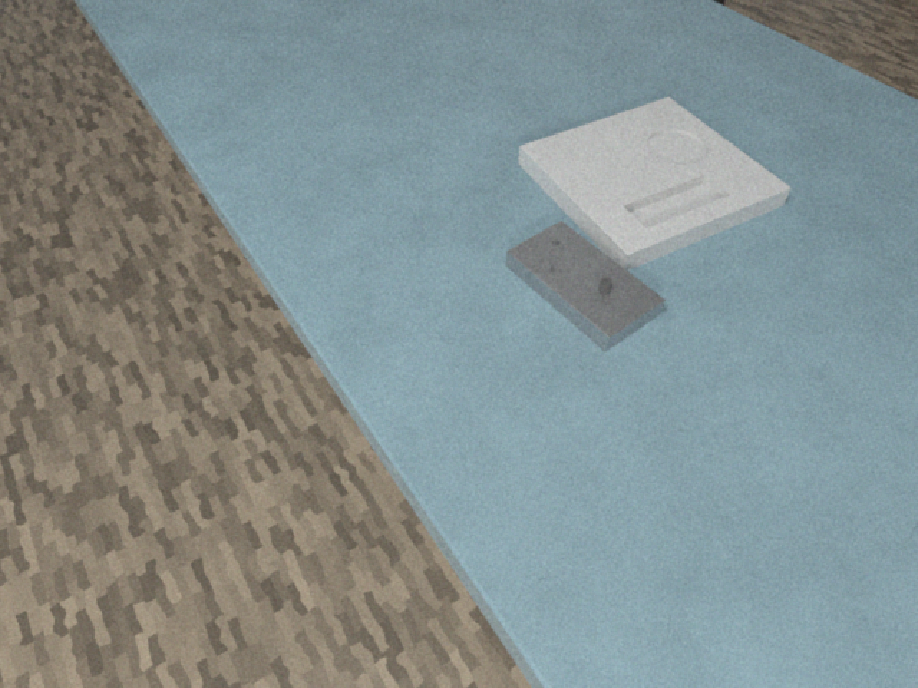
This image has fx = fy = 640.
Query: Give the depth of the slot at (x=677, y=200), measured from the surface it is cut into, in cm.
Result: 1 cm
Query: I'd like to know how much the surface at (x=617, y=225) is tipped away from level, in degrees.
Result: 0°
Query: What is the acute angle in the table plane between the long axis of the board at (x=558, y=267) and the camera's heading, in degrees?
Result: 37°
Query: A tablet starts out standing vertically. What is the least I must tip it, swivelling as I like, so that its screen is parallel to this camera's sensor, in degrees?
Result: 52°
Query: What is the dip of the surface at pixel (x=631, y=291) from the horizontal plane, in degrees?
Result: 0°
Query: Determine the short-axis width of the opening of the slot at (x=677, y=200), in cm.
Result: 3 cm
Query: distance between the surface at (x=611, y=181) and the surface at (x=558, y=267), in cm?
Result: 10 cm
